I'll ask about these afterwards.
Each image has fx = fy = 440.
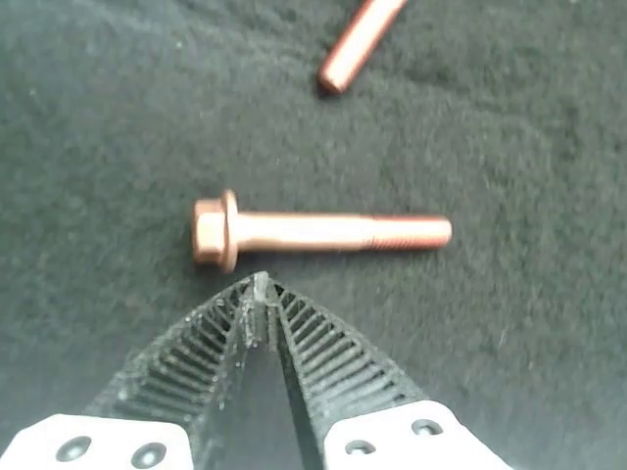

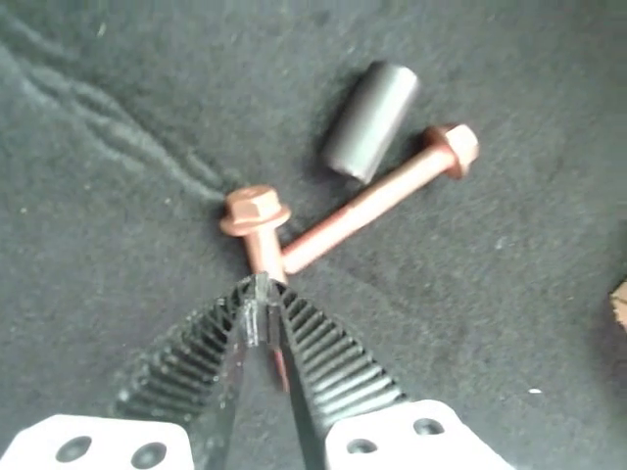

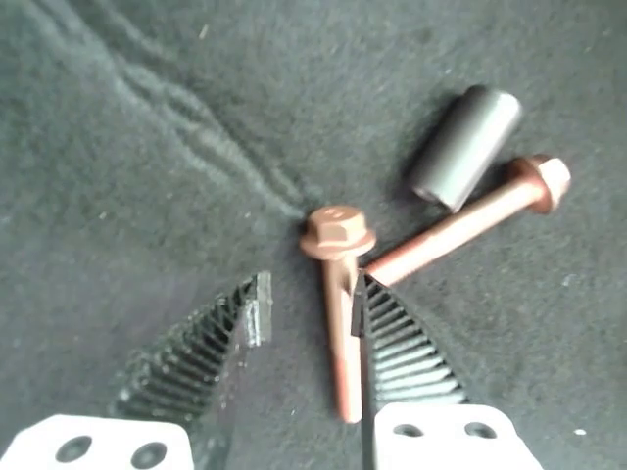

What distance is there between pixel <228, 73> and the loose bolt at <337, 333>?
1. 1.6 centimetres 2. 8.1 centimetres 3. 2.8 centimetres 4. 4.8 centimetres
2. 8.1 centimetres
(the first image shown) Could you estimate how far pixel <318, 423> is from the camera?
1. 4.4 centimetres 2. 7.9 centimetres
2. 7.9 centimetres
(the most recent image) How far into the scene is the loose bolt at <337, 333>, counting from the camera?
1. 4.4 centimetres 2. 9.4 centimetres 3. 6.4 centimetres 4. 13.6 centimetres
4. 13.6 centimetres
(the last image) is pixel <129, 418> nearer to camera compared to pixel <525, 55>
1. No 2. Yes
2. Yes
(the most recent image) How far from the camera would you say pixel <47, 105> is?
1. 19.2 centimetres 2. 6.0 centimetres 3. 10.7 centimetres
3. 10.7 centimetres
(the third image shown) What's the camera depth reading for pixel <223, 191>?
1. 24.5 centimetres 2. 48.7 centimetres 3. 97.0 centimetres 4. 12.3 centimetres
4. 12.3 centimetres
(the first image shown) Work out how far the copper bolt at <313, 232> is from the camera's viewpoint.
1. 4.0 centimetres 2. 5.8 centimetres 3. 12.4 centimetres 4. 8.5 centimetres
3. 12.4 centimetres
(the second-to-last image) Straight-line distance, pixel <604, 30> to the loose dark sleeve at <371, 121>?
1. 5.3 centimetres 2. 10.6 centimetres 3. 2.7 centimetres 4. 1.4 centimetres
2. 10.6 centimetres
